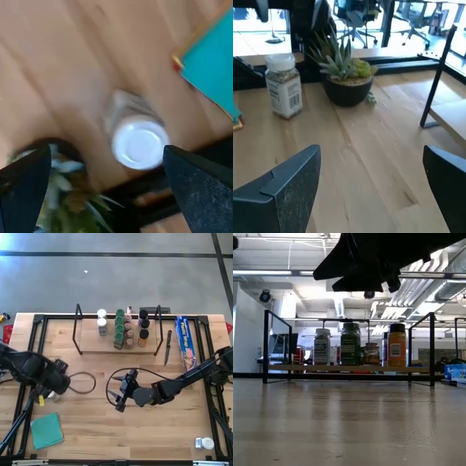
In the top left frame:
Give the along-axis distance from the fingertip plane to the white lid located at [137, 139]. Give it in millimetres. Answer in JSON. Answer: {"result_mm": 57}
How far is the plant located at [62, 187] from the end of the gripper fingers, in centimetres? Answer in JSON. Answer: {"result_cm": 11.4}
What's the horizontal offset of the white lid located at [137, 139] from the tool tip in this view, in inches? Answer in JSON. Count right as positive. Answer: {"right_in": 1.2}
